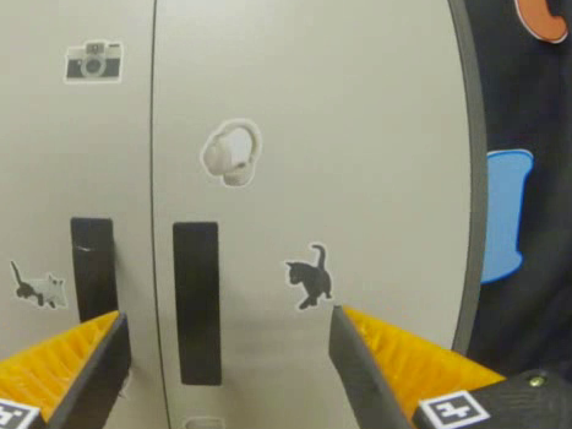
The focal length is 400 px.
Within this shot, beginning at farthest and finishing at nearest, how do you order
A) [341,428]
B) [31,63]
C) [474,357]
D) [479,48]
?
[474,357]
[479,48]
[341,428]
[31,63]

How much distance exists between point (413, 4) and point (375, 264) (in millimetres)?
230

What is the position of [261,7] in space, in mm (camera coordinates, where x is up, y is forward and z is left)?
(170, 251, 14)

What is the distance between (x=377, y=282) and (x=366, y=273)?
12 mm

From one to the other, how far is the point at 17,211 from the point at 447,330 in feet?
1.169

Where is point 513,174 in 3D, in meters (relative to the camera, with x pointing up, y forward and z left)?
(0.066, 0.669, -0.445)

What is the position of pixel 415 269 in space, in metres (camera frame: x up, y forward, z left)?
(-0.049, 0.284, -0.098)

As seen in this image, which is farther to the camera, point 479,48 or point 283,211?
point 479,48

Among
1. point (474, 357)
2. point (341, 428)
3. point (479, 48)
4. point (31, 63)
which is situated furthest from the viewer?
point (474, 357)

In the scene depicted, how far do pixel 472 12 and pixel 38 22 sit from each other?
73.9cm

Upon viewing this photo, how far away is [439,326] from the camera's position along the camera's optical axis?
29.4 centimetres

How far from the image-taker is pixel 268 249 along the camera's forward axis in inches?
10.63

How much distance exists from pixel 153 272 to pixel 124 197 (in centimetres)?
6.4

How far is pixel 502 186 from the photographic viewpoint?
67.3cm

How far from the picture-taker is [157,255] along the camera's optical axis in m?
0.264

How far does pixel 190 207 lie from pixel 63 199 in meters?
0.096

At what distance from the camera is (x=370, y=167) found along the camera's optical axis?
0.271 metres

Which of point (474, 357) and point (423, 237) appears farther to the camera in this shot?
point (474, 357)

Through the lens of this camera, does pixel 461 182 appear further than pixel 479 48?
No

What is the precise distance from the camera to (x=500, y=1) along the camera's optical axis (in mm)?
606

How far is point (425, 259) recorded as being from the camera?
0.932 feet

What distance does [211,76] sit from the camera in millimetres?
252

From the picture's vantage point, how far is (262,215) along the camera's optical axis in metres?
0.267
